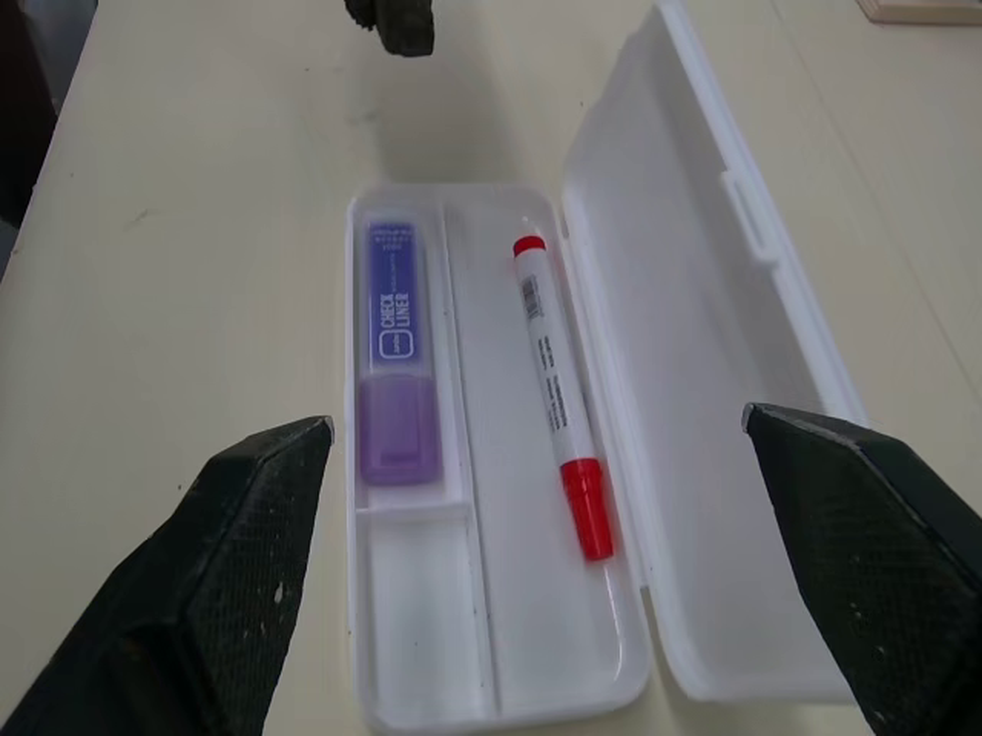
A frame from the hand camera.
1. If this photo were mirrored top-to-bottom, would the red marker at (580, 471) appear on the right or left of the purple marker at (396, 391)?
Right.
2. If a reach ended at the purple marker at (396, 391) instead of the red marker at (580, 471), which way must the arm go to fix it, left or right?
Right.
